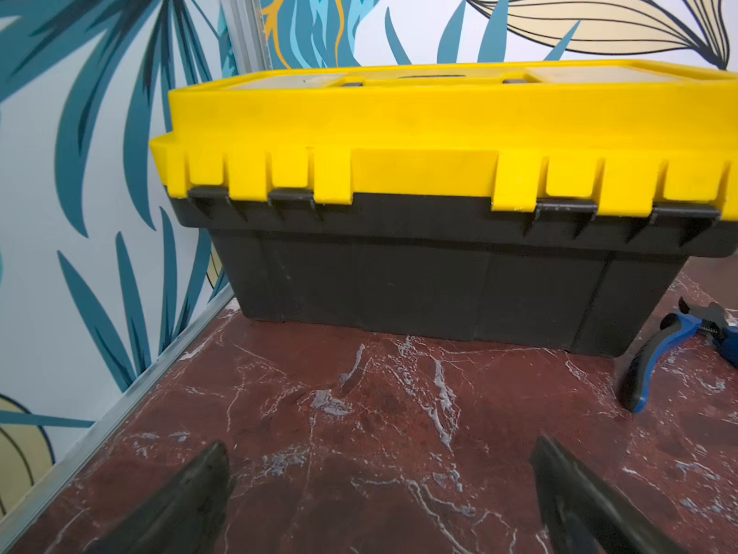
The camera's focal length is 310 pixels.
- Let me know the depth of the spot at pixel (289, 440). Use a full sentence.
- The depth of the spot at pixel (289, 440) is 210 mm.
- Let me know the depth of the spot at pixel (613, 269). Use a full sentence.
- The depth of the spot at pixel (613, 269) is 190 mm.
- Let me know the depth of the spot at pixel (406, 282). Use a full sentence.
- The depth of the spot at pixel (406, 282) is 231 mm.
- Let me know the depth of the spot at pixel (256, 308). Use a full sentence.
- The depth of the spot at pixel (256, 308) is 286 mm.
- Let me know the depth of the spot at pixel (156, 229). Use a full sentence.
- The depth of the spot at pixel (156, 229) is 316 mm.
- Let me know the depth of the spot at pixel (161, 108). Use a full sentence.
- The depth of the spot at pixel (161, 108) is 309 mm.
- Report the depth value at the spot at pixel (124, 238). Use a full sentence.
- Measured from the camera, the spot at pixel (124, 238) is 287 mm away.
